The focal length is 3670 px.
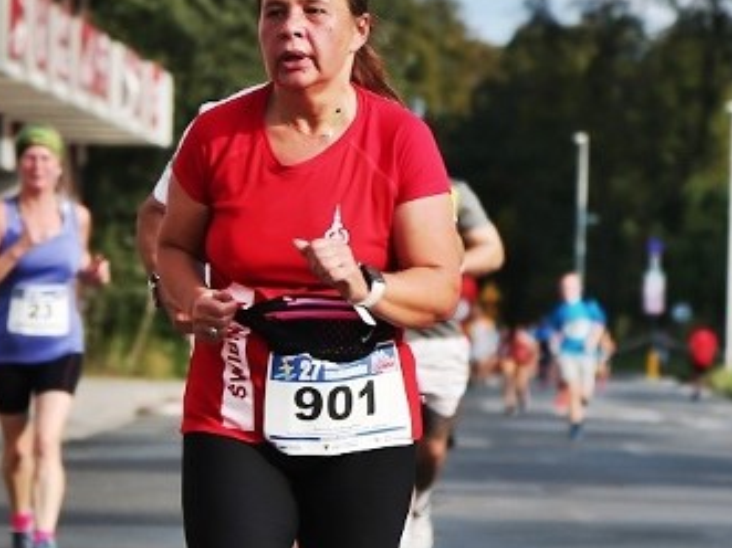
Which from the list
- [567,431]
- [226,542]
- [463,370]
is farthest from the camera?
[567,431]

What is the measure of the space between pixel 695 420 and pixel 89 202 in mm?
21925

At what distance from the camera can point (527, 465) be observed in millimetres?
30971

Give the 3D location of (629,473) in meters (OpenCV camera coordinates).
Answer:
(2.08, 1.59, 29.24)

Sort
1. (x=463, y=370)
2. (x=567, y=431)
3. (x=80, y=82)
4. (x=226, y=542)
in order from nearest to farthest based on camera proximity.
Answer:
(x=226, y=542), (x=463, y=370), (x=567, y=431), (x=80, y=82)

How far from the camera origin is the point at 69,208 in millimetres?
15469

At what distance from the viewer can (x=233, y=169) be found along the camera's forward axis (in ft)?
23.1

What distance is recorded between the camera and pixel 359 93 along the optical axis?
23.6 feet

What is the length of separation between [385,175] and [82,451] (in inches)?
960

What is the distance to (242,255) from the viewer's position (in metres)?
7.00

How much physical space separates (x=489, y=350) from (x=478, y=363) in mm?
1549

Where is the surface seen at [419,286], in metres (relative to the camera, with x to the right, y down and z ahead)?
(0.10, 0.02, 6.93)

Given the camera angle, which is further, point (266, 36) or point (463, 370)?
point (463, 370)

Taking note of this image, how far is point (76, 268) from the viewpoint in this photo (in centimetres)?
1505

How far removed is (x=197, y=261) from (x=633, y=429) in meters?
37.3

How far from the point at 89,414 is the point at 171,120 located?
27.8 meters

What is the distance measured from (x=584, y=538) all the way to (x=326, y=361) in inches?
506

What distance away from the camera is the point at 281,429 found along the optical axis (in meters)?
6.90

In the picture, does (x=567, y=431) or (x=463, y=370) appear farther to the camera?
(x=567, y=431)

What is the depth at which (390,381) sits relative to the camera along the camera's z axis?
698 cm

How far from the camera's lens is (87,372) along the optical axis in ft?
202

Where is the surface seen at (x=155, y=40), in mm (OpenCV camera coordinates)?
(-4078, -4533, 71279)
